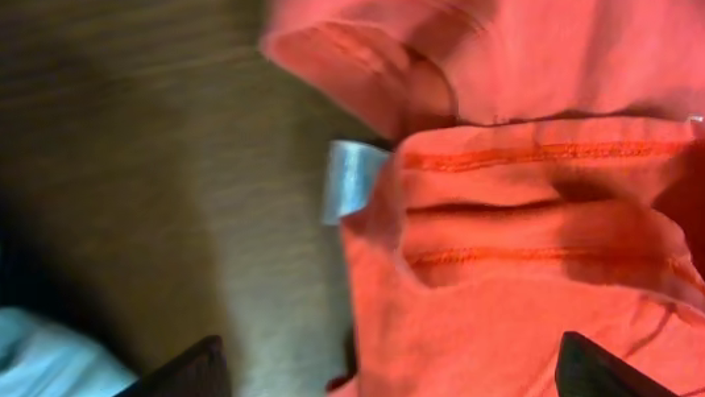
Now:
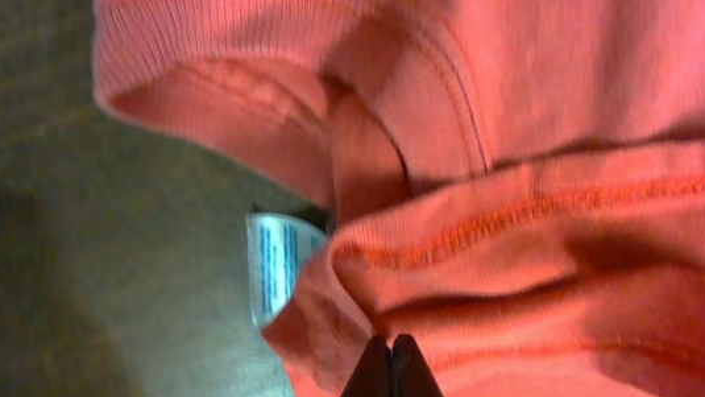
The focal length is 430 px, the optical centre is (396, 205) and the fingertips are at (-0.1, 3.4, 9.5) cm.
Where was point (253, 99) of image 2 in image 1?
[354, 56]
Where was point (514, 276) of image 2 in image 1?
[515, 195]
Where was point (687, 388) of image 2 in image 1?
[624, 274]
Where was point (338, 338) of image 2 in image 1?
[391, 226]
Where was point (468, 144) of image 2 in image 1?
[496, 103]
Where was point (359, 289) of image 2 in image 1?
[414, 189]
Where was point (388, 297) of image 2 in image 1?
[431, 198]
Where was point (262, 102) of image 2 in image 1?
[360, 59]
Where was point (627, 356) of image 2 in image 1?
[584, 255]
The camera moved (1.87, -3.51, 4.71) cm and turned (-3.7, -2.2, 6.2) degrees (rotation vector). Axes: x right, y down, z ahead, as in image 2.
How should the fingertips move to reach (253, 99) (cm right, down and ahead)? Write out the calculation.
Match in image 1: (354, 56)
Lens distortion: small
Without the rotation = (354, 56) rotated by (3.7, 2.2, -6.2) degrees = (352, 30)
Shift in x = 352 - 253 = 99 px
Pixels from centre = 352 - 396 = -44 px
Depth = (focal length * move right - pixels from centre * move ahead) / shift = (430 * 1.87 - (-44) * 4.71) / 99 = (804.1 - (-207.24)) / 99 = 1011.34 / 99 = 10.2 cm
Right of the camera = (x - centre x) * depth / focal length = (253 - 396) * 10.2 / 430 = -3.4 cm
Down from the camera = (y - centre y) * depth / focal length = (99 - 205) * 10.2 / 430 = -2.5 cm
Offset = (right, down, depth) - fingertips = (-3.4, -2.5, 10.2) - (-0.1, 3.4, 9.5) = (-3.3, -5.9, 0.7) cm
Between the fingers? no
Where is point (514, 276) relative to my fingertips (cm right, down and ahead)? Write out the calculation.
Match in image 1: (515, 195)
Lens distortion: small
Without the rotation = (515, 195) rotated by (3.7, 2.2, -6.2) degrees = (530, 153)
Shift in y = 153 - 276 = -123 px
Pixels from centre = 153 - 205 = -52 px
Depth = (focal length * move down - pixels from centre * move ahead) / shift = (430 * (-3.51) - (-52) * 4.71) / (-123) = (-1509.3 - (-244.92)) / (-123) = -1264.38 / (-123) = 10.3 cm
Right of the camera = (x - centre x) * depth / focal length = (514 - 396) * 10.3 / 430 = 2.8 cm
Down from the camera = (y - centre y) * depth / focal length = (276 - 205) * 10.3 / 430 = 1.7 cm
Offset = (right, down, depth) - fingertips = (2.8, 1.7, 10.3) - (-0.1, 3.4, 9.5) = (2.9, -1.7, 0.8) cm
Between the fingers? maybe
